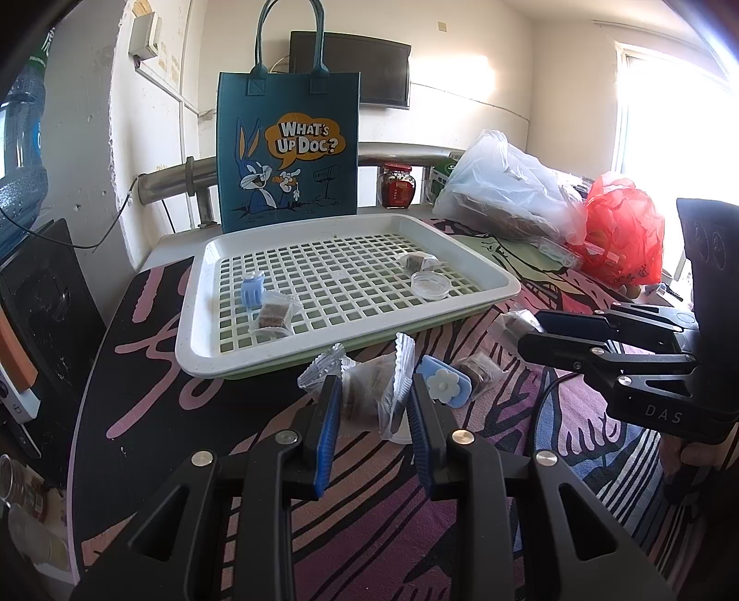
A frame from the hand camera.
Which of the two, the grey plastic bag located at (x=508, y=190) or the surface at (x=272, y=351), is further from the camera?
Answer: The grey plastic bag located at (x=508, y=190).
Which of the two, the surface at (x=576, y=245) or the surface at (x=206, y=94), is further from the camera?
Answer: The surface at (x=206, y=94).
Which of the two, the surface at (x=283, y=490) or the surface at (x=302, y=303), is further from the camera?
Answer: The surface at (x=302, y=303).
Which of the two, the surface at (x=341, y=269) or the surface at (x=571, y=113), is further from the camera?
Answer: The surface at (x=571, y=113).
